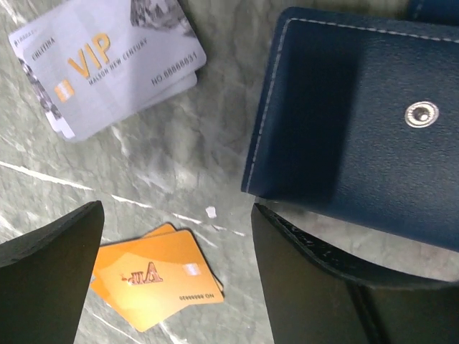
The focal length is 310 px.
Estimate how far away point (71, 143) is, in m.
0.180
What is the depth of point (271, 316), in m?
0.114
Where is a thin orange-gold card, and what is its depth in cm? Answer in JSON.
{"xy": [155, 279], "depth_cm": 20.2}
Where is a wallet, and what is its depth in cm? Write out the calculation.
Location: (372, 152)
Opposite edges: (366, 226), (411, 21)
Size in the image = √((411 - 366)² + (226 - 21)²) = 210 px
Real size ≈ 7.2 cm
Depth = focal length · real size / size in the image = 310 · 7.2 / 210 = 10.6 cm
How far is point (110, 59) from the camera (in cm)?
14.4
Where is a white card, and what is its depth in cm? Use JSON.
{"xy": [117, 49], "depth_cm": 14.0}
